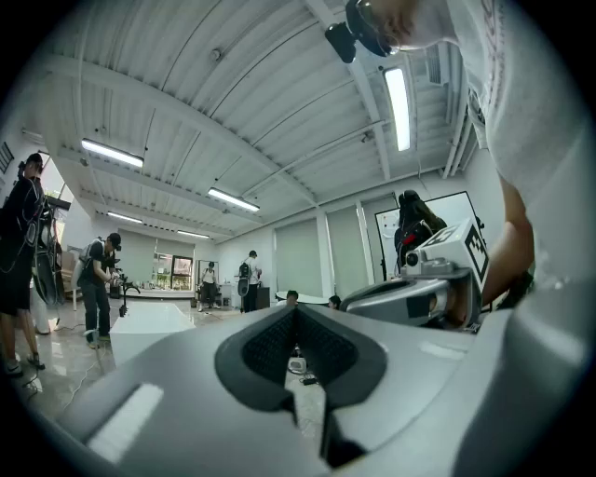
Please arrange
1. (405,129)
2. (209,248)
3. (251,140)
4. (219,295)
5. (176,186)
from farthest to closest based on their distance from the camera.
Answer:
(209,248) → (219,295) → (176,186) → (251,140) → (405,129)

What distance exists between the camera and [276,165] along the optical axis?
2228 millimetres

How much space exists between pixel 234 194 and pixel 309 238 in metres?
2.12

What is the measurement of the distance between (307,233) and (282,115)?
8.896 feet

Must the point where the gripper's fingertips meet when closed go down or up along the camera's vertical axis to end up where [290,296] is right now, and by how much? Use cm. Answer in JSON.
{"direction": "down", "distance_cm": 94.2}

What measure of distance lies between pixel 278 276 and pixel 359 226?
255.5 centimetres

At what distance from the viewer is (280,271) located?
398.6 cm

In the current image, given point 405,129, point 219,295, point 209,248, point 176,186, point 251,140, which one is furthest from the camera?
point 209,248

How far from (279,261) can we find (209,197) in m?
2.52

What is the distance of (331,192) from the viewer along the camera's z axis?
10.152ft

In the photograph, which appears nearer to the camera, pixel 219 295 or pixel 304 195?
pixel 304 195

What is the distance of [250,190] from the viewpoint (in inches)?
101.62

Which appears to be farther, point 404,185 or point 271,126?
point 404,185

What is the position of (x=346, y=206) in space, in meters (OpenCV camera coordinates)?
(1.163, -0.784, 3.137)

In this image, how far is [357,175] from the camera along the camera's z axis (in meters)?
2.58

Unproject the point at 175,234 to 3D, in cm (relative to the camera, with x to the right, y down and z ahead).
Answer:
(-491.6, -23.0, 470.0)

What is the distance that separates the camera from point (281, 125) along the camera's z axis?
156.3 centimetres

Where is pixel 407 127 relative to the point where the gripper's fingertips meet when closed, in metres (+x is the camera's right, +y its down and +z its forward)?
(1.333, -1.426, 1.066)

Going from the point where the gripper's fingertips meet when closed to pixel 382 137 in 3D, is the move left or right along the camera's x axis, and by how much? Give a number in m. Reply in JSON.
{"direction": "right", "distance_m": 1.144}

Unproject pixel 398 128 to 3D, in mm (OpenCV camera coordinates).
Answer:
(1231, -1364, 1230)

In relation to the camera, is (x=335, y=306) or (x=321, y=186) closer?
(x=335, y=306)

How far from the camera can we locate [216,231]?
15.599 feet

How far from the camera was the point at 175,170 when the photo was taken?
199.0cm

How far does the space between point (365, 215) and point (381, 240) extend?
155.5 centimetres

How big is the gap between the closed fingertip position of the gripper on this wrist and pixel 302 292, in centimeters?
362.0

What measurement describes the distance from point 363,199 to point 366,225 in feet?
1.94

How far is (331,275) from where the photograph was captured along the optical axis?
3.02m
